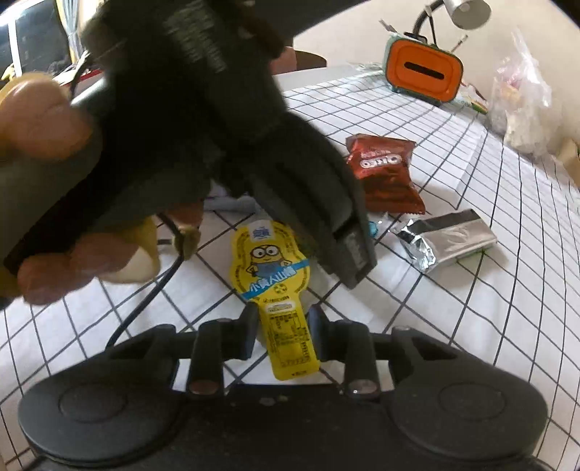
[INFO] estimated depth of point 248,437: 0.04 m
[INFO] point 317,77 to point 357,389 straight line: 0.66 m
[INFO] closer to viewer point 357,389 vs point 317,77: point 357,389
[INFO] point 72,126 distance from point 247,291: 0.12 m
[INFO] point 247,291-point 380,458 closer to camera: point 380,458
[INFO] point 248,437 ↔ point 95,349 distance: 0.16 m
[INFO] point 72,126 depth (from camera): 0.05 m
